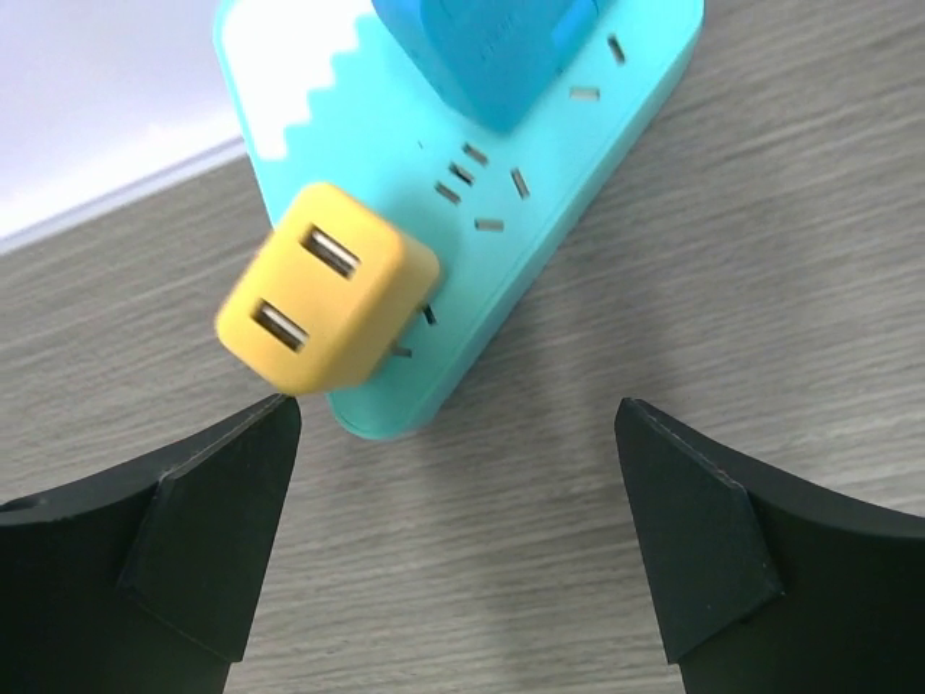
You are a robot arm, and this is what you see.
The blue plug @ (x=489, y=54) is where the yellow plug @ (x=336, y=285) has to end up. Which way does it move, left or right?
right

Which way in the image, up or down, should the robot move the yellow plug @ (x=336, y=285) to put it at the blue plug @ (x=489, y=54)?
up

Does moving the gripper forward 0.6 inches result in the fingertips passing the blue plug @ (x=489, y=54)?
nope

